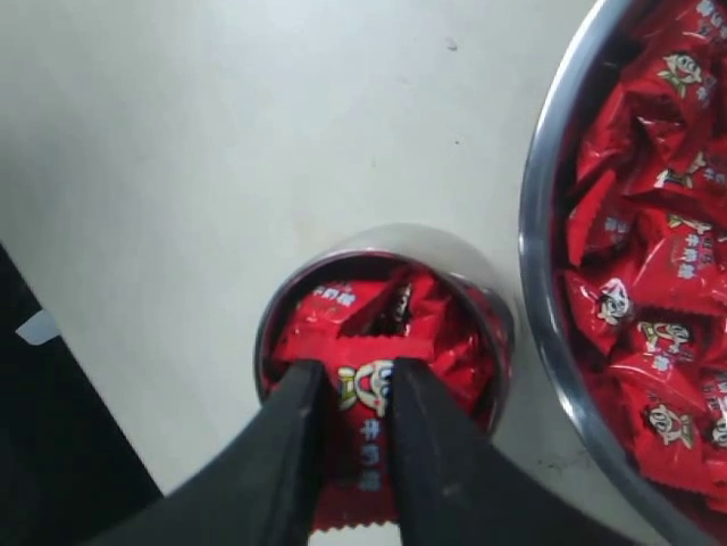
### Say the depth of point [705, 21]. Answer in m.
approx. 0.170 m

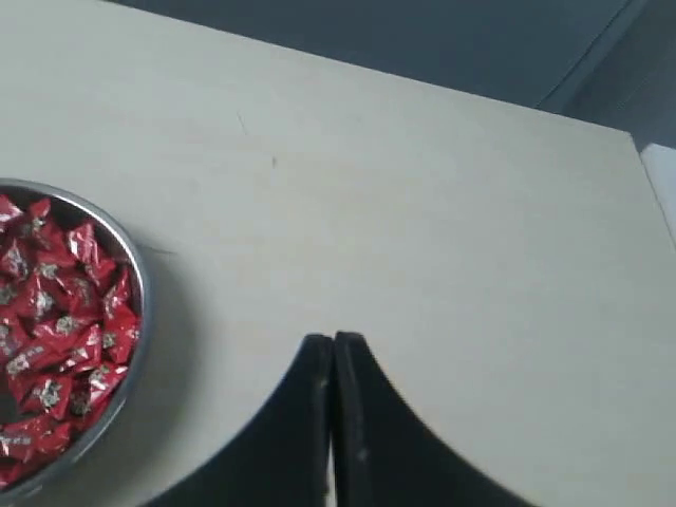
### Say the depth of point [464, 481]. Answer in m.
approx. 0.064 m

